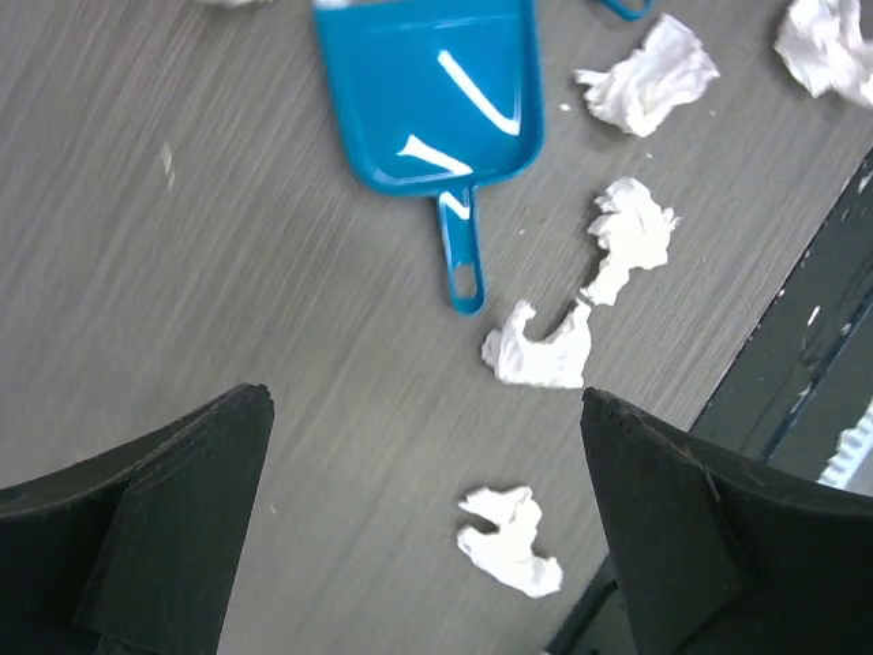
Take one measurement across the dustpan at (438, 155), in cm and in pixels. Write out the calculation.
True size ≈ 10.8 cm
Endpoints: (351, 162), (539, 148)
Apparent size = √((539 - 351)² + (162 - 148)²) = 189 px
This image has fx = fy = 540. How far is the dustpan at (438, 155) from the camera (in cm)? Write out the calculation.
Distance = focal length × true size / apparent size = 540 × 10.8 / 189 = 30.9 cm
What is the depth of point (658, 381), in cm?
36.0
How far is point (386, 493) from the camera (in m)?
0.350
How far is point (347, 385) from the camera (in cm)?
33.8
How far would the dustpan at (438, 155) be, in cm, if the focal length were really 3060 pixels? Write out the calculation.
Distance = focal length × true size / apparent size = 3060 × 10.8 / 189 = 174.9 cm
